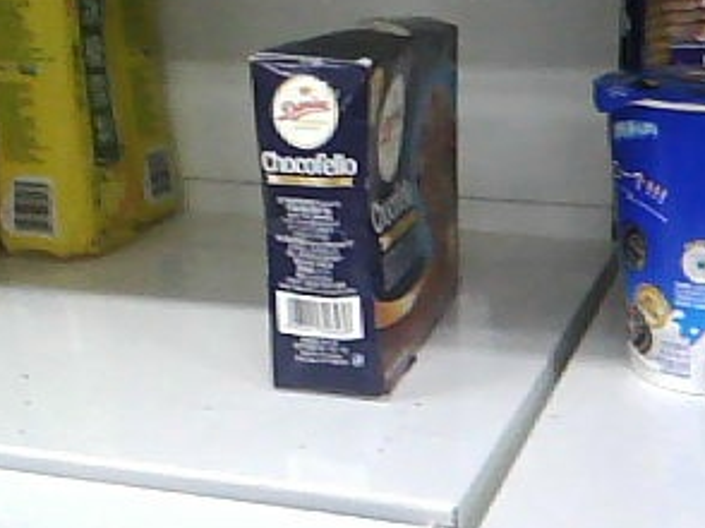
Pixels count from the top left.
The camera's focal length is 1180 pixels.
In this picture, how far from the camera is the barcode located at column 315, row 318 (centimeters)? about 41.6 centimeters
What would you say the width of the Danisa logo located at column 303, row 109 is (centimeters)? about 2.2 centimeters
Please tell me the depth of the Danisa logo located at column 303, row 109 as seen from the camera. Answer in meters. about 0.392 meters
